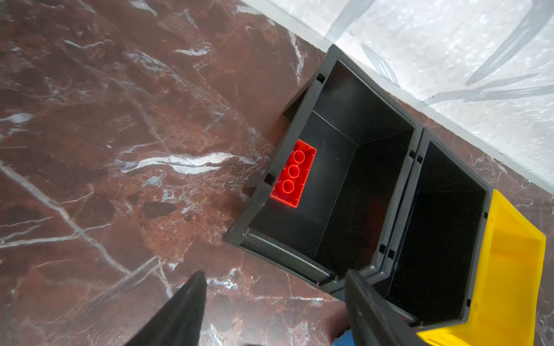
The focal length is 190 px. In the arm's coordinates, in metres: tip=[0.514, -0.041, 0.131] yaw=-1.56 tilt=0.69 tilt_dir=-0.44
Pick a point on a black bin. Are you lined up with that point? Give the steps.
Black bin: at (327, 237)
Going straight down, the gripper lands at: (245, 247)
Gap right in the picture ≈ 0.100 m
Gap up in the picture ≈ 0.000 m
Picture right, in the arm's axes = (cos(yaw), sin(yaw)) = (cos(-1.56), sin(-1.56)) = (0.011, -1.000)
Picture up, in the arm's axes = (-sin(yaw), cos(yaw)) = (1.000, 0.011)
Move = gap right * picture right + gap up * picture up = 0.100 * (0.011, -1.000) + 0.000 * (1.000, 0.011) = (0.001, -0.100) m
New position = tip + move = (0.514, -0.041) + (0.001, -0.100) = (0.515, -0.141) m
Length of the move = sqrt(0.001^2 + (-0.100)^2) = 0.100 m
Lined up (within 0.02 m)? 0.100 >= 0.02, so no
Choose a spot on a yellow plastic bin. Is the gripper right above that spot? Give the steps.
Yellow plastic bin: at (501, 321)
Going straight down, the gripper lands at: (245, 247)
Gap right in the picture ≈ 0.309 m
Gap up in the picture ≈ -0.097 m
Picture right, in the arm's axes = (cos(yaw), sin(yaw)) = (cos(-1.56), sin(-1.56)) = (0.011, -1.000)
Picture up, in the arm's axes = (-sin(yaw), cos(yaw)) = (1.000, 0.011)
Move = gap right * picture right + gap up * picture up = 0.309 * (0.011, -1.000) + (-0.097) * (1.000, 0.011) = (-0.094, -0.310) m
New position = tip + move = (0.514, -0.041) + (-0.094, -0.310) = (0.420, -0.351) m
Length of the move = sqrt((-0.094)^2 + (-0.310)^2) = 0.324 m
Lined up (within 0.02 m)? 0.324 >= 0.02, so no
